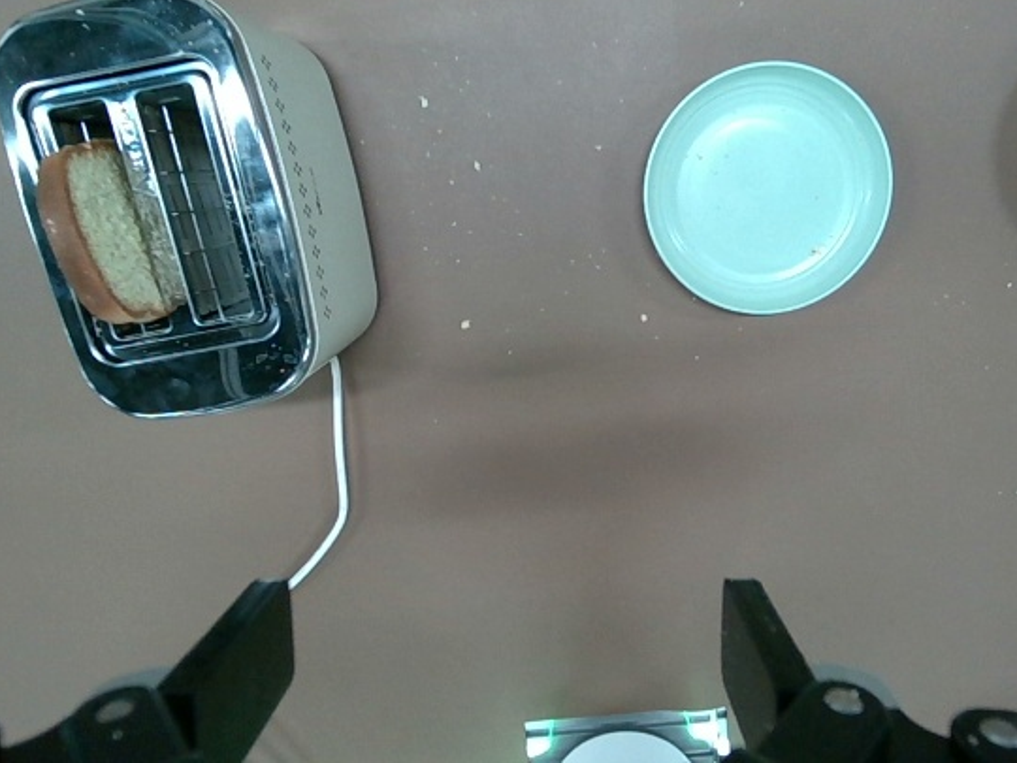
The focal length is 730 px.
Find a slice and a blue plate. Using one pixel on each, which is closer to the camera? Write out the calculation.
Slice: at (108, 234), depth ≈ 39.9 cm
Blue plate: at (769, 170), depth ≈ 59.2 cm
Compare the depths: 39.9 < 59.2
Closer: slice
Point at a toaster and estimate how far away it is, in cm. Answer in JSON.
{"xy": [217, 108], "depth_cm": 41.3}
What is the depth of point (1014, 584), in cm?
67.0
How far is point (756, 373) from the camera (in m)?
0.631
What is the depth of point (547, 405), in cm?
63.7
